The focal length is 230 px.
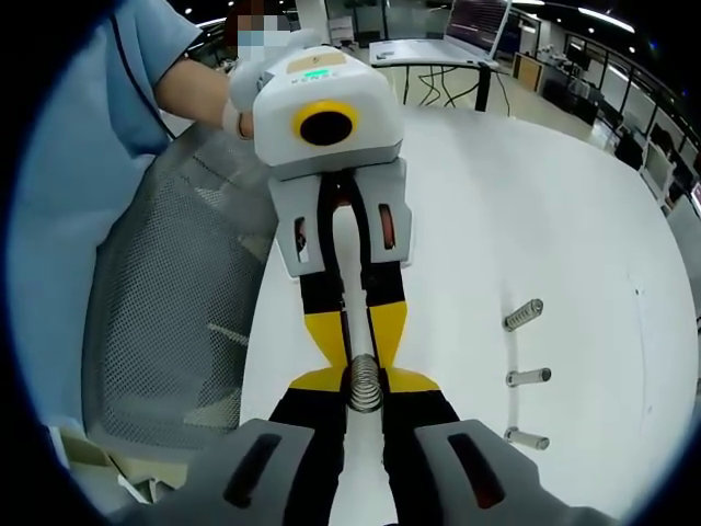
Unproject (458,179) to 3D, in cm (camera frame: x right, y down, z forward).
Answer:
(14.3, -12.9, 29.9)

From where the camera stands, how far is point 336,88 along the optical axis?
0.223ft

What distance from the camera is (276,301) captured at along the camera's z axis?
238 mm

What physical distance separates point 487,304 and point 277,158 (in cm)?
22.2

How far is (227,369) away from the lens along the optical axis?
0.703 feet

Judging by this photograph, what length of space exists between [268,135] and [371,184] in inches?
2.51

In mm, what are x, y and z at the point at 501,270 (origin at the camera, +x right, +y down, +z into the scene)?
(157, 3, 225)

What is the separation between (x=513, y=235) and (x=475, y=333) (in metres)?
0.140

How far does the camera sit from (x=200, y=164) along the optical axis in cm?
22.3

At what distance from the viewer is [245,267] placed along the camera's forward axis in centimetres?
27.2

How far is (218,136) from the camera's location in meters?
0.236

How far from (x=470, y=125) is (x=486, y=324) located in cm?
41.5

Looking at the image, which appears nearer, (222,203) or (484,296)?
(484,296)

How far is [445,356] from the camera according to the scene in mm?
191

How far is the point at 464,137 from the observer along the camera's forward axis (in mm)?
358

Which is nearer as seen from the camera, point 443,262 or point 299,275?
point 299,275

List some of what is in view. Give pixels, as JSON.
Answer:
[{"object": "grey mesh chair", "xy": [165, 297]}]

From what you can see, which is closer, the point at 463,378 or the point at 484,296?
the point at 463,378
